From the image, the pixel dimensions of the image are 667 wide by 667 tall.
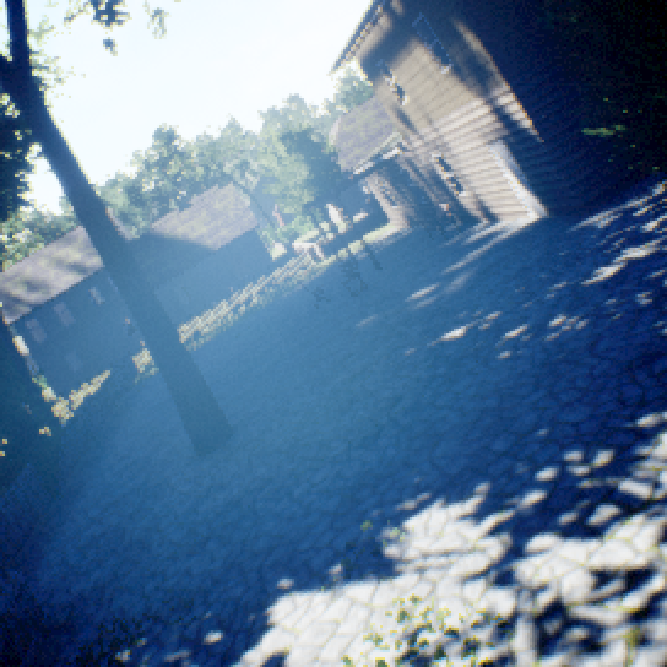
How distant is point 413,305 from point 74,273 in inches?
1889

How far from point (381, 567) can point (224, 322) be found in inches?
1346

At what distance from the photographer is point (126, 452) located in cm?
2295

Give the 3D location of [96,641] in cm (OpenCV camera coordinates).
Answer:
(-323, 404, 1120)

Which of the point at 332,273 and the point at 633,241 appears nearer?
the point at 633,241

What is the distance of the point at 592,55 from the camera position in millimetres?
13578

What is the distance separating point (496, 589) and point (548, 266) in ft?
31.7

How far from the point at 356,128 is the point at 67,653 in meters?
58.5

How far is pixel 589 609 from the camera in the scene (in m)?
6.43

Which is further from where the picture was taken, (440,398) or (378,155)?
(378,155)

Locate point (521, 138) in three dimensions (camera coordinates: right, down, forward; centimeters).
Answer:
(441, -468, 1856)

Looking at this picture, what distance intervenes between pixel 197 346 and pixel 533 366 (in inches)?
1124

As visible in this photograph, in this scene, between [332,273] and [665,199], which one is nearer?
[665,199]

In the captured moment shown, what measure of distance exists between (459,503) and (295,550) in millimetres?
2375

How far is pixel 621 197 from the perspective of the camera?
1764cm

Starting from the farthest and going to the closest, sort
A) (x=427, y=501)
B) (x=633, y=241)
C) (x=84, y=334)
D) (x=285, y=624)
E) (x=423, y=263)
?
(x=84, y=334) > (x=423, y=263) > (x=633, y=241) > (x=427, y=501) > (x=285, y=624)

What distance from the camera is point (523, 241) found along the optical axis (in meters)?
19.1

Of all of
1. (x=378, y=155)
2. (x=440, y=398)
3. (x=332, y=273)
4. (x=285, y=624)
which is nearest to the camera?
(x=285, y=624)

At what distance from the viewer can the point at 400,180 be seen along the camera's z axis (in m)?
31.2

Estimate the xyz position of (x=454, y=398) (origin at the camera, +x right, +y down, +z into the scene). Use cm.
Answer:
(172, 86, 1202)

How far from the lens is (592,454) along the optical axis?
840cm

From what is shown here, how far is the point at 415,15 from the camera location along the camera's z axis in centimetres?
1952

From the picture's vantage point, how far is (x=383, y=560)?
882 cm
